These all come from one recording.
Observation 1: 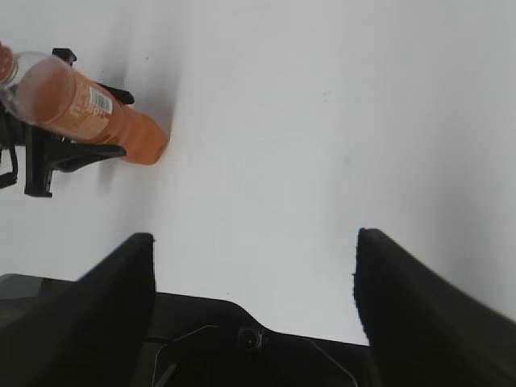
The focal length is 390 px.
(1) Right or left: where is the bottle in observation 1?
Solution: left
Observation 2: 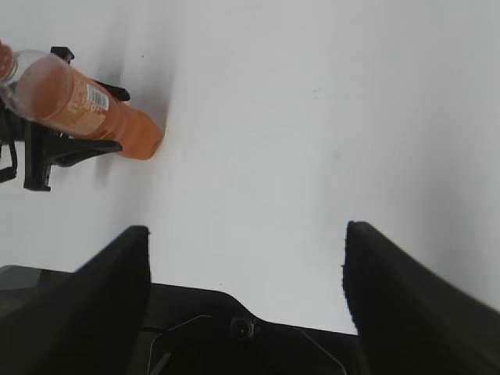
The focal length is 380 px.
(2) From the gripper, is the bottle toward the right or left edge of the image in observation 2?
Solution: left
